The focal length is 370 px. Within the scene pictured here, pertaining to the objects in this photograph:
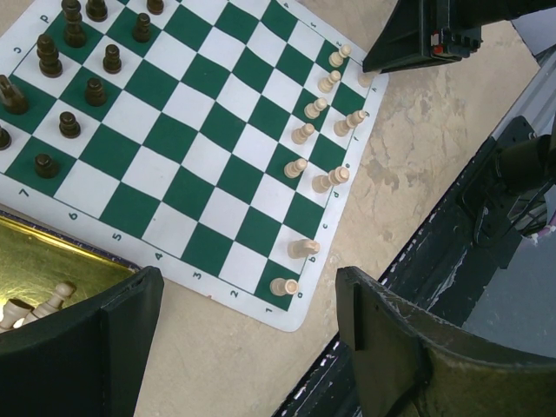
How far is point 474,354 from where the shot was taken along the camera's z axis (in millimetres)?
66

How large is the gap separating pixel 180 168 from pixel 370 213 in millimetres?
209

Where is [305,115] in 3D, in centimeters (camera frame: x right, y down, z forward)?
(2.9, -9.9, 39.9)

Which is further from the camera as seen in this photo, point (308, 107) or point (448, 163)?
point (448, 163)

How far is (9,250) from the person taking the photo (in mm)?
264

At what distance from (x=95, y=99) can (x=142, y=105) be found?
0.130 ft

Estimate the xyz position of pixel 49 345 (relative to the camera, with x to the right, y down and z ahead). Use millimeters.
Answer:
(-45, 27, 72)

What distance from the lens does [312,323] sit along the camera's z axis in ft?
1.18

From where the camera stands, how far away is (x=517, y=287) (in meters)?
0.48

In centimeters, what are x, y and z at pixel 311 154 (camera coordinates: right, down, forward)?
(3.5, -5.7, 39.3)

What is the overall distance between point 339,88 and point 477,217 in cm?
23.4

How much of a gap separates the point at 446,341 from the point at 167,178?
0.28 m

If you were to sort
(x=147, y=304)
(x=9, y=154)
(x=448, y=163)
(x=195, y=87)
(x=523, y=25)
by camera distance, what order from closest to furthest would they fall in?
(x=147, y=304) → (x=9, y=154) → (x=195, y=87) → (x=448, y=163) → (x=523, y=25)

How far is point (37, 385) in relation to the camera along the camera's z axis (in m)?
0.07

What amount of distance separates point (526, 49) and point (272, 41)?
0.46 metres

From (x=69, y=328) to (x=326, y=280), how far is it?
0.31 metres

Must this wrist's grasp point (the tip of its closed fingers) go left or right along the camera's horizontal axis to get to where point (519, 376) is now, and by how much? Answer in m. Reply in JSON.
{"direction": "right", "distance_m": 0.039}

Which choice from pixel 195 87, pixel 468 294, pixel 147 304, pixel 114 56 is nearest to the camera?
pixel 147 304

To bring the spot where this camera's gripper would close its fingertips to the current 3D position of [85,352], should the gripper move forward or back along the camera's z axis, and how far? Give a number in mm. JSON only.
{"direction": "back", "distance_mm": 63}

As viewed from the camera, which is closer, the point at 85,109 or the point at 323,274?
the point at 85,109

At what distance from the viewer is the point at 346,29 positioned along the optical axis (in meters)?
0.45

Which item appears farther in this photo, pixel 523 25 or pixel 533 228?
pixel 523 25

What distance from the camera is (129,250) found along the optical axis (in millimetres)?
300

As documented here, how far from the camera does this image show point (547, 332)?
0.49 m

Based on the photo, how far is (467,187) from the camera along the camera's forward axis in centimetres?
47.1

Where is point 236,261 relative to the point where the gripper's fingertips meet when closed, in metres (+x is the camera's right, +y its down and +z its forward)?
(-0.028, 0.022, 0.189)

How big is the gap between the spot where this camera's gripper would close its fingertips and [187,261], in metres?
0.18
